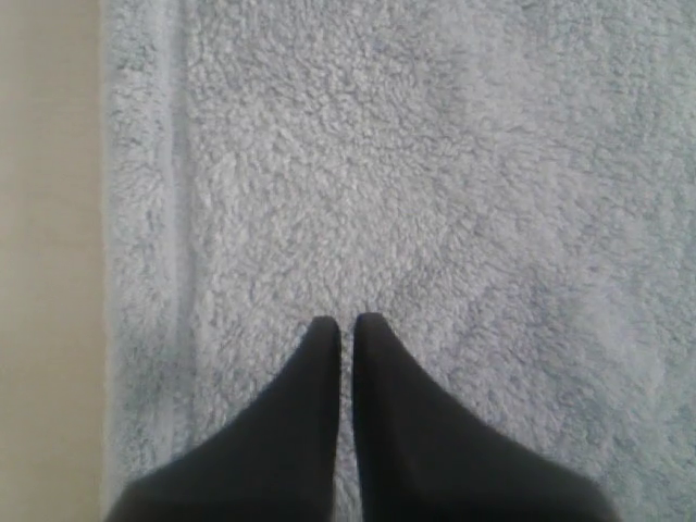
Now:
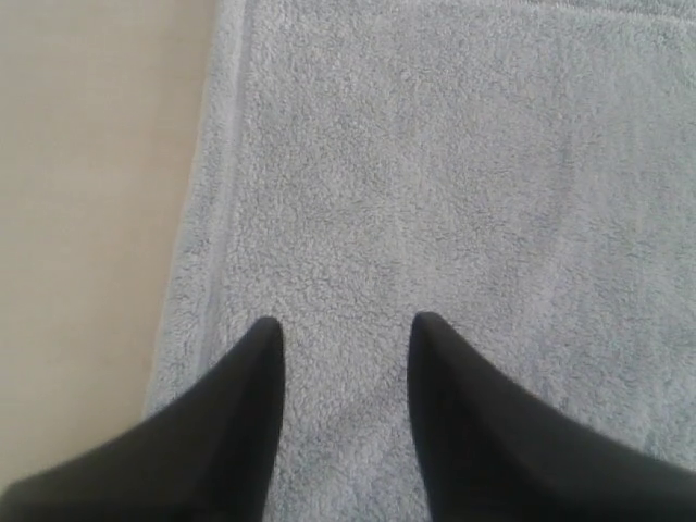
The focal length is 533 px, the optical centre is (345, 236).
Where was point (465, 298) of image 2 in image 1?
[568, 101]
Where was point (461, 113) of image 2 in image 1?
out of view
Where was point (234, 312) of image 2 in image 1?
[216, 157]
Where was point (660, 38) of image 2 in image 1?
out of view
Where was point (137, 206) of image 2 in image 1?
[39, 0]
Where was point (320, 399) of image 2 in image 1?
[360, 273]
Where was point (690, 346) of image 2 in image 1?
out of view
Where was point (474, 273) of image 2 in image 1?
[580, 59]
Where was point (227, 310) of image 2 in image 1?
[206, 155]
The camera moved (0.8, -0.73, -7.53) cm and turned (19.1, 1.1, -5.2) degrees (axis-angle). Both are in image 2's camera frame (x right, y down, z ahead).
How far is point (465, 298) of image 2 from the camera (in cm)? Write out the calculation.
Same point in image 1: (568, 101)
Lens distortion: small
Corrected for the turn = (568, 101) rotated by (-19.1, -1.1, 5.2) degrees = (554, 301)
Disparity in x = 554 - 465 = 89 px
Pixels from centre = 554 - 345 = 209 px
Depth = (focal length * move right - pixels from centre * move ahead) / disparity = (533 * 0.8 - 209 * (-7.53)) / 89 = (426.4 - (-1573.77)) / 89 = 2000.17 / 89 = 22.5 cm
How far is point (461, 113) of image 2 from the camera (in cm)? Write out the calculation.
Same point in image 1: out of view, so can't triangulate
Depth by eye: about 26.8 cm
